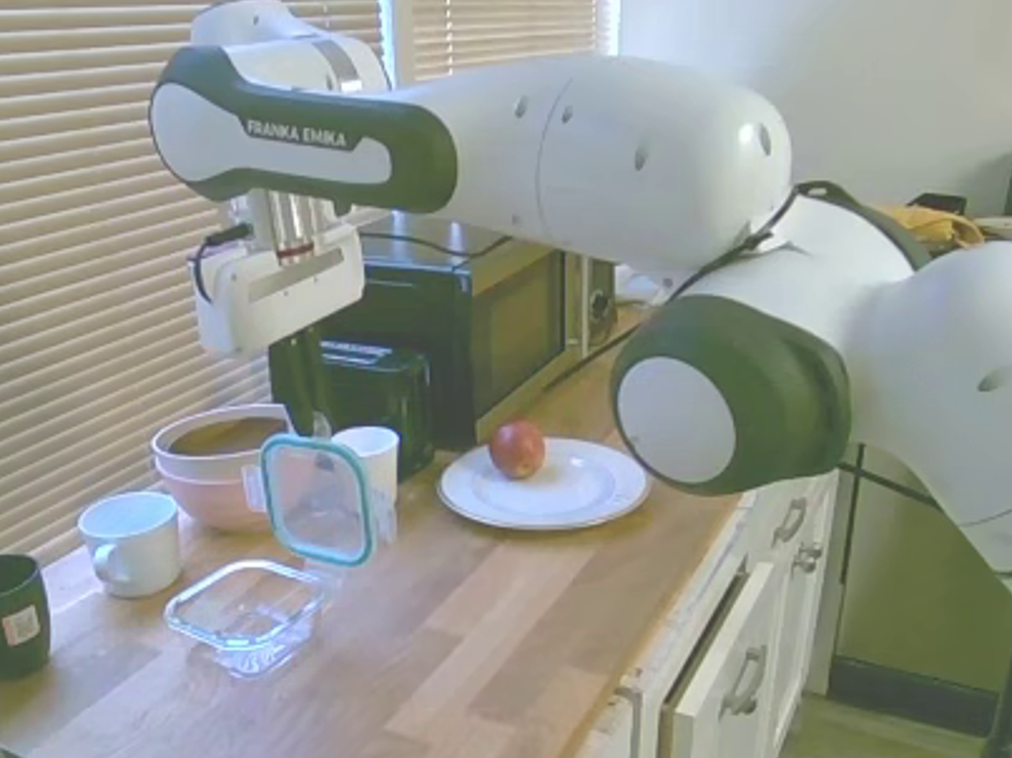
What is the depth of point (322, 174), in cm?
60.9
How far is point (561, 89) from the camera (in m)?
0.54
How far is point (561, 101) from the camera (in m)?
0.54
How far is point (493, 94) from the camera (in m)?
0.55
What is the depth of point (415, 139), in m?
0.56
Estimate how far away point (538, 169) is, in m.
0.55
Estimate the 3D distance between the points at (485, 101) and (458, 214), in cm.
6.5
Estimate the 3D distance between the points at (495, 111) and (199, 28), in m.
0.32
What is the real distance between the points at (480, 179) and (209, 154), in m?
0.20
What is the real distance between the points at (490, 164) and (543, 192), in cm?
3.5
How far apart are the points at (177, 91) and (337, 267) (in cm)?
26.4
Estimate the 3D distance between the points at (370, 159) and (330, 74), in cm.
14.3
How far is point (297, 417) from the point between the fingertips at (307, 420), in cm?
1.1
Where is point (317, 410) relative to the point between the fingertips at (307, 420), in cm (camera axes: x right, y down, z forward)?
1.0, -0.8, -0.8
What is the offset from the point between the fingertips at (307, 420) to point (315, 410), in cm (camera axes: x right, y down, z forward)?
0.8, -0.8, -1.2
